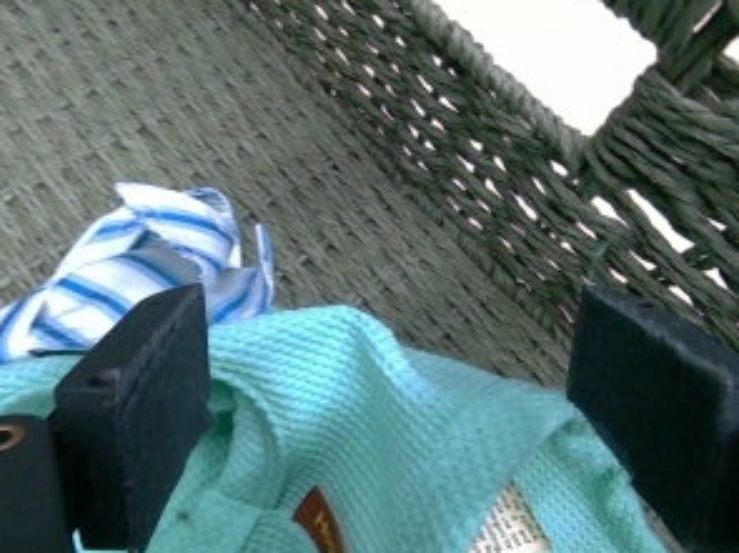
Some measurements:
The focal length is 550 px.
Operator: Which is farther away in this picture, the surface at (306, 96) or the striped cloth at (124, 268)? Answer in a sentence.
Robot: Seen from the camera, of the surface at (306, 96) and the striped cloth at (124, 268) the further one is the surface at (306, 96).
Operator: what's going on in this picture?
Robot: a gripper's two dark jaws are over a teal textured fabric item and a blue and white striped cloth in a dark woven basket or similar wicker surface.
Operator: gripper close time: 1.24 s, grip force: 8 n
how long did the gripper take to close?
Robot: 1.24 s
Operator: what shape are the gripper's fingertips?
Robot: blocky, with flat faces
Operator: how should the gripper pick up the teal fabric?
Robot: pinch a raised fold and lift slowly so it doesn't snag on the weave.
